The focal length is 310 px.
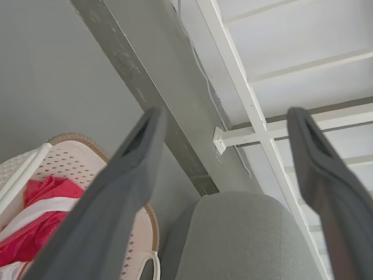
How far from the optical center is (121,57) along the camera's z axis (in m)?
0.72

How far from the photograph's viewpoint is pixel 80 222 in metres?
0.07

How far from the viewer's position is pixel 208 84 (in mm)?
1061

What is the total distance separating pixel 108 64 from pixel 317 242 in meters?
1.13

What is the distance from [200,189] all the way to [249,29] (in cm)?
56.0

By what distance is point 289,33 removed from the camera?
38.52 inches

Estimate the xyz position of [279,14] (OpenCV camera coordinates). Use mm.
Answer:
(303, -408, 937)

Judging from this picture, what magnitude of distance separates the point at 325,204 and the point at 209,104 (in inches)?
39.18

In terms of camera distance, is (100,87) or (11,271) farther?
(100,87)

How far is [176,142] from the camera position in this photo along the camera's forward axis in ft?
2.91

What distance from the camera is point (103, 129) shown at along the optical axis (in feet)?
2.28

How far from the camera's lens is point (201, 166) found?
944 mm

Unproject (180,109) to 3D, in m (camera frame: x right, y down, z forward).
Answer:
(-0.016, -0.087, 0.861)

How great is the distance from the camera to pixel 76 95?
2.105 ft

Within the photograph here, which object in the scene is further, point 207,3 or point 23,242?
point 207,3

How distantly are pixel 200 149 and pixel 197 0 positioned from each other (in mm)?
432

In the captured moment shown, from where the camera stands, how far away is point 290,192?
1114 millimetres

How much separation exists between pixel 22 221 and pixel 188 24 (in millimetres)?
740

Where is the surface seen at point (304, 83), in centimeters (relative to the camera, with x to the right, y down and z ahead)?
(43.4, -20.6, 107.8)

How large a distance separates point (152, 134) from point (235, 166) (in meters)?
1.10

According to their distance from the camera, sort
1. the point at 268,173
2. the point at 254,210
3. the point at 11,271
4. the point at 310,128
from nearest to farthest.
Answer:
the point at 310,128, the point at 11,271, the point at 254,210, the point at 268,173

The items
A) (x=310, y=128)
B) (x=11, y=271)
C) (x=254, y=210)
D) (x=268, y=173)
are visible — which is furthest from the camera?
(x=268, y=173)

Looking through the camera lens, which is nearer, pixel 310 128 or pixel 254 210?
pixel 310 128
